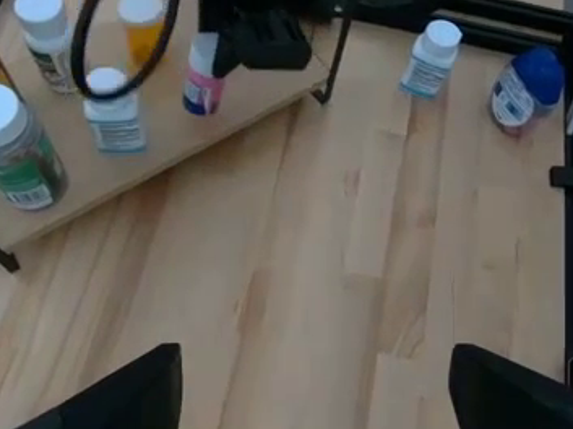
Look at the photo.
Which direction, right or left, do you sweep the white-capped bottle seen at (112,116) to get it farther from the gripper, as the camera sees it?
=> Left
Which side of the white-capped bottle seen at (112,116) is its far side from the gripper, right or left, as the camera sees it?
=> Left
